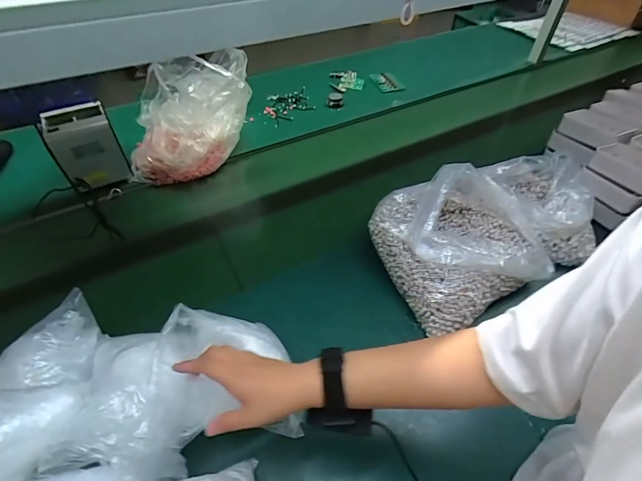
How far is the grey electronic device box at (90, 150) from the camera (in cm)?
80.7
